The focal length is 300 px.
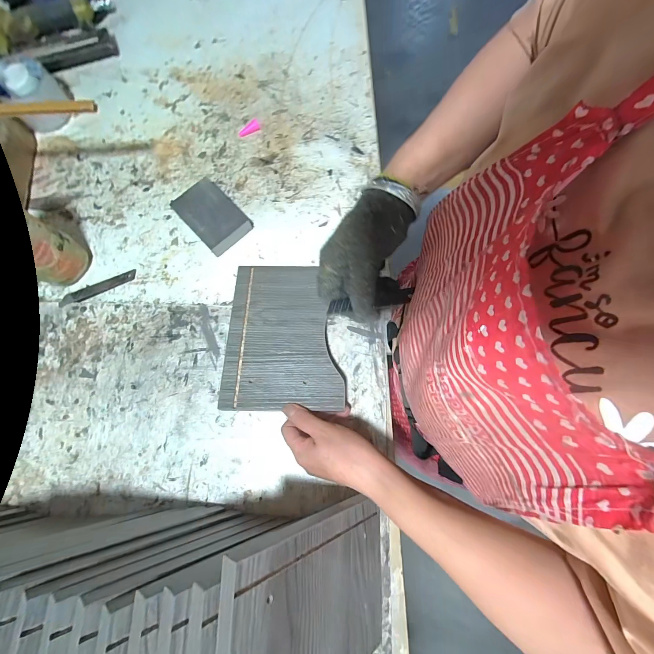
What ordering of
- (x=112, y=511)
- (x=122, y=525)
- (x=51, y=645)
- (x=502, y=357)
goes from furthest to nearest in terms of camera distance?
(x=112, y=511) > (x=122, y=525) > (x=51, y=645) > (x=502, y=357)

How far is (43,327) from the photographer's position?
1.331 ft

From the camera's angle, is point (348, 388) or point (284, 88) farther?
point (284, 88)

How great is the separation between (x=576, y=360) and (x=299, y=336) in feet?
0.92

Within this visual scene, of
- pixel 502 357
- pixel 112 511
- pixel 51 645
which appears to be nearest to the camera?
pixel 502 357

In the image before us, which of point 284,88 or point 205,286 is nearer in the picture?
point 205,286

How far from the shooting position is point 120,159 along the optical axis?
0.48m

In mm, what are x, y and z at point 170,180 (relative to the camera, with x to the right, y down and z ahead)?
(-247, -231, 472)

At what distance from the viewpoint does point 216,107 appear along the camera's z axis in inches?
19.74

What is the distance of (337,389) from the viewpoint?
34.8 centimetres

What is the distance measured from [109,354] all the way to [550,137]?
0.49 m

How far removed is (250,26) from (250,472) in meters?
0.75

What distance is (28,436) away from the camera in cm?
37.4

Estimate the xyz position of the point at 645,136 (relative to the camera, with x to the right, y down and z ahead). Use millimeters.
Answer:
(130, -78, 123)

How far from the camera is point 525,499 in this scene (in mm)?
160

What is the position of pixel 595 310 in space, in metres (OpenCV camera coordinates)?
(0.117, -0.007, 0.130)

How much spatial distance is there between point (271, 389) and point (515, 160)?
0.30 m

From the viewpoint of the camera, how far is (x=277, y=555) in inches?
8.94

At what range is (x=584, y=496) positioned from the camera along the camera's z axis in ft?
0.42

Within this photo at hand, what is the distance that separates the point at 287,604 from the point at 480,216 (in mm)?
314

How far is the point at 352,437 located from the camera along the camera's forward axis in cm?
30.1

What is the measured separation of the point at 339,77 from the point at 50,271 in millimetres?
528
